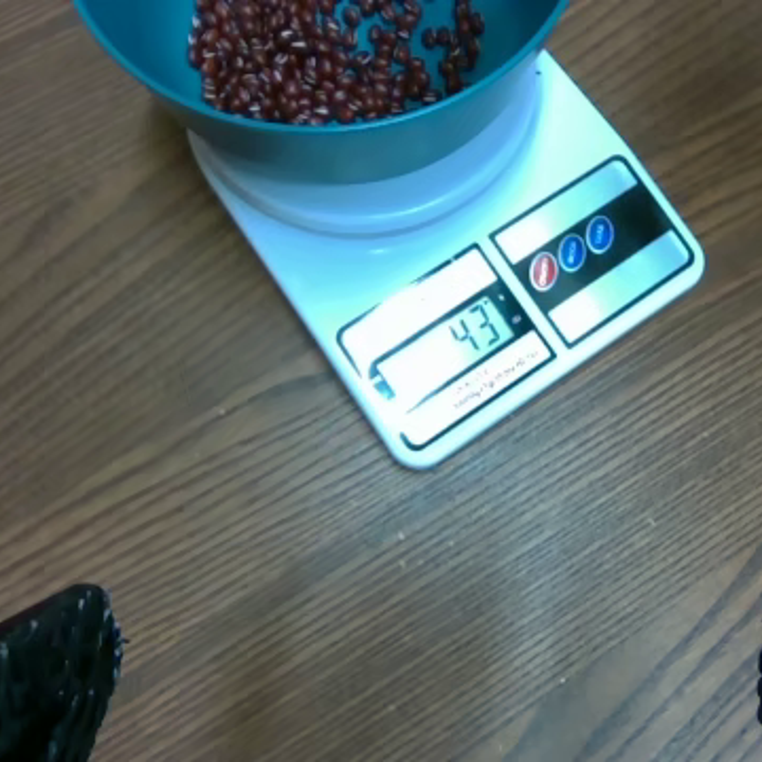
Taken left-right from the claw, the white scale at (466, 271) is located 0.5 centimeters right.
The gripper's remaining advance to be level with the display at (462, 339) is 17.6 centimeters.
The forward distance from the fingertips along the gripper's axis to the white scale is 19.2 centimeters.
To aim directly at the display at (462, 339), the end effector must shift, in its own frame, down.
